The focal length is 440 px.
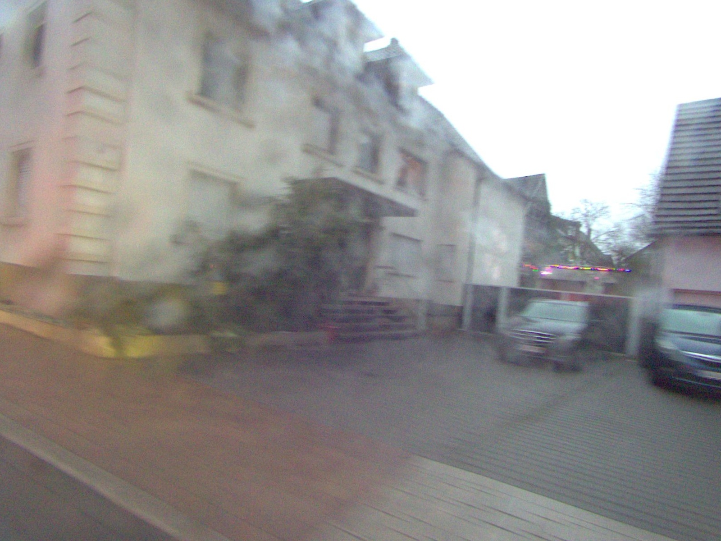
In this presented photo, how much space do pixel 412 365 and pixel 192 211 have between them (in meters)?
5.21

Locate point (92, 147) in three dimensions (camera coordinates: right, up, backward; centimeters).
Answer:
(-433, 191, -736)

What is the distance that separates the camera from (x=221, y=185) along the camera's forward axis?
946 cm

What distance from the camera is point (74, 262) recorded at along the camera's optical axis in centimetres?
724

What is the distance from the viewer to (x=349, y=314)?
429 inches

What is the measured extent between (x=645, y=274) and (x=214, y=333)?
17886mm

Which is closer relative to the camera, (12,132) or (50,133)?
(50,133)

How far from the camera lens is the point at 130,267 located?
7932mm

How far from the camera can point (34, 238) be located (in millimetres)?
8096

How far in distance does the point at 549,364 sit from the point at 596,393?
8.35ft

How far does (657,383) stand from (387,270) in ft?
26.1

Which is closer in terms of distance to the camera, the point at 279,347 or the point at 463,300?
the point at 279,347

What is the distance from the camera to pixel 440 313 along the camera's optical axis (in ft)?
47.9

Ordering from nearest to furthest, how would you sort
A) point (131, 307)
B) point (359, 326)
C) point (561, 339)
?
1. point (131, 307)
2. point (561, 339)
3. point (359, 326)

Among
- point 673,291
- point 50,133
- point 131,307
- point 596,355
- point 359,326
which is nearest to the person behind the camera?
point 131,307

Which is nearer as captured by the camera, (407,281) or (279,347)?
(279,347)

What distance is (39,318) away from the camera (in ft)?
23.6

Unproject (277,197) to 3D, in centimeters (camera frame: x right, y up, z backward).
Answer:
(-193, 163, -1044)

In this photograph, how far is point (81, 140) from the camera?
7215 millimetres

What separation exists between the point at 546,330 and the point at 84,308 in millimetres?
8131

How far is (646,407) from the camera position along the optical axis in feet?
21.5

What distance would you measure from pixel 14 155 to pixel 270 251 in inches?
224

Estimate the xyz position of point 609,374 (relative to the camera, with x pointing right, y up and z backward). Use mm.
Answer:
(5362, -2161, -9363)
